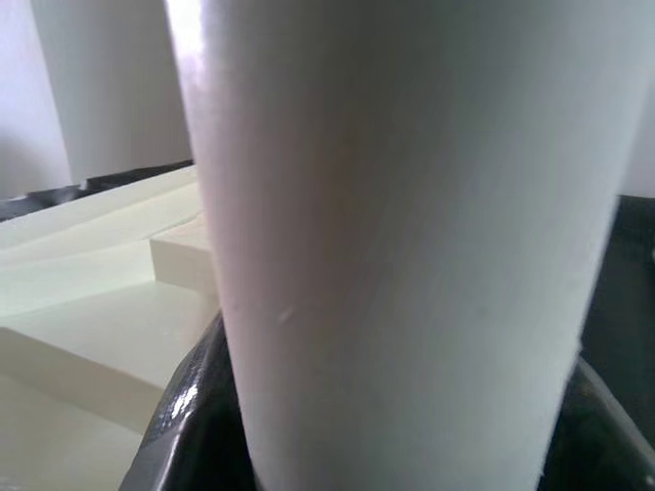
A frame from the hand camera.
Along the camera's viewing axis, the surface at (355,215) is 5 centimetres out.
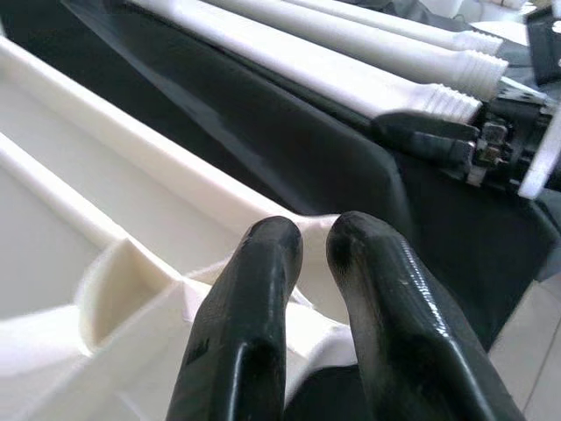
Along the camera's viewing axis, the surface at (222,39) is 38 centimetres out.
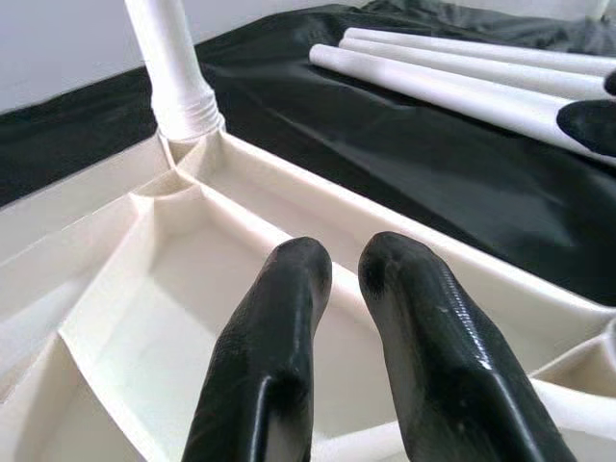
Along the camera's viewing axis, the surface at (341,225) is 25 centimetres out.
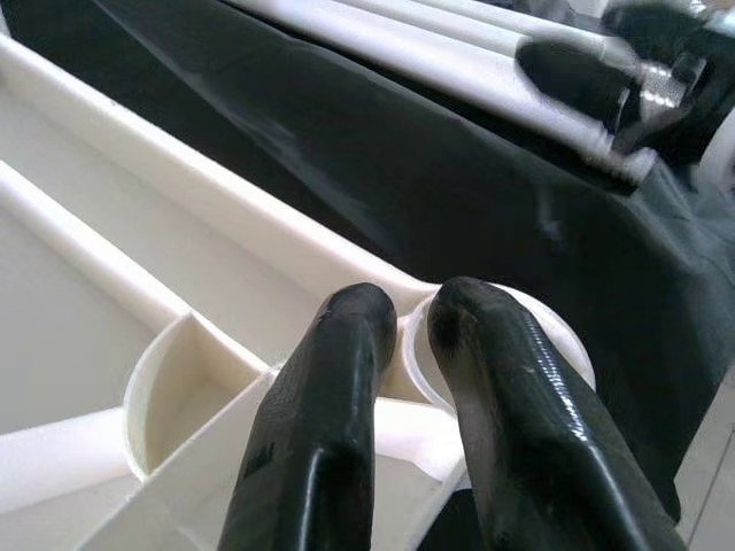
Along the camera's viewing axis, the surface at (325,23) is 43 centimetres out.
